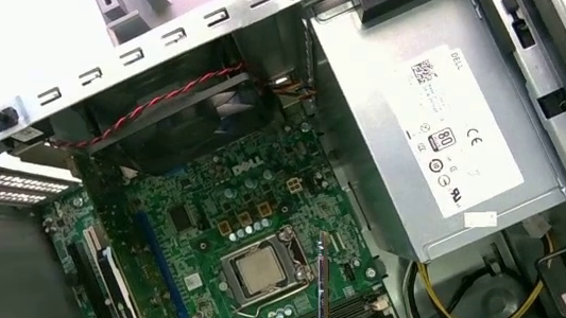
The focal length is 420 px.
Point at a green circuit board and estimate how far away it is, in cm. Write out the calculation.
Location: (268, 187)
Edge pixels: (81, 309), (352, 214)
Size in the image = √((352 − 81)² + (309 − 214)²) = 287 px
True size ≈ 24.3 cm
Depth = focal length × true size ÷ size in the image = 420 × 24.3 ÷ 287 = 35.6 cm
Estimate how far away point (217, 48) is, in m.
0.212
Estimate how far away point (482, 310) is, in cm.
34.7
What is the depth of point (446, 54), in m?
0.205
